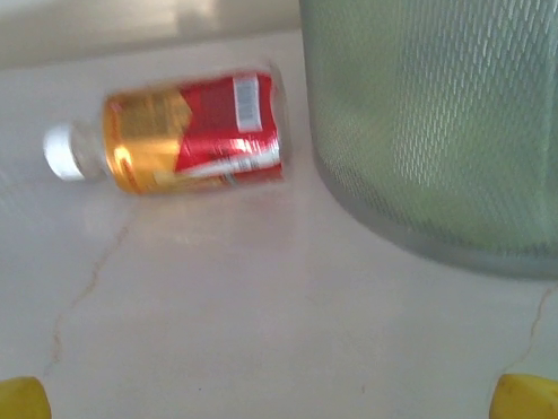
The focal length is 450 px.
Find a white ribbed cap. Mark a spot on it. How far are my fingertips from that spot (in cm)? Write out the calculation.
Where the fingertips would meet: pixel (267, 399), depth ≈ 9.4 cm
White ribbed cap: pixel (58, 139), depth ≈ 24.2 cm
Forward = object depth - fingertip depth = 24.2 - 9.4 = 14.8 cm
Right of the fingertips ≈ -11.2 cm
Down from the fingertips ≈ -8.7 cm
Distance = sqrt(forward^2 + right^2 + down^2) = sqrt(14.8^2 + (-11.2)^2 + (-8.7)^2) = 20.5 cm
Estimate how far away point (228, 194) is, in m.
0.258
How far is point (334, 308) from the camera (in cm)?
19.9
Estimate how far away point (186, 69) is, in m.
0.370
